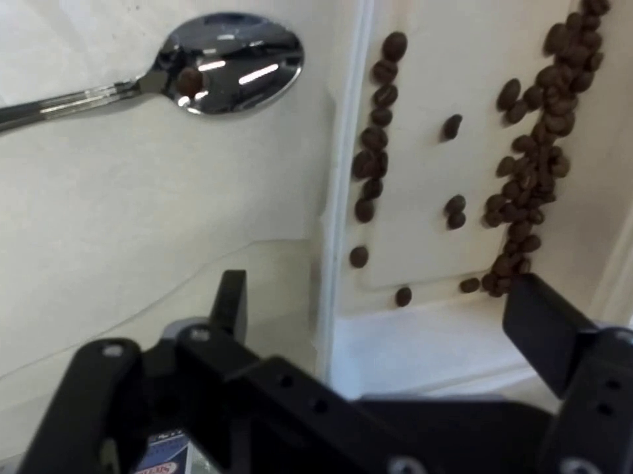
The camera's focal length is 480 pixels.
more distant: the spot at pixel (x=571, y=101) or the spoon at (x=90, y=99)	The spot at pixel (x=571, y=101)
Distance (the spot at pixel (x=571, y=101), the spoon at (x=90, y=99))	19.9 centimeters
depth to the spot at pixel (x=149, y=214)	20.0 centimeters
the spot at pixel (x=416, y=315) camera range	24.6 centimeters
nearest to cam (the spot at pixel (x=587, y=443)|the spot at pixel (x=14, y=20))	The spot at pixel (x=587, y=443)
Euclidean distance the spot at pixel (x=149, y=214) to the spot at pixel (x=405, y=214)	11.1 centimeters
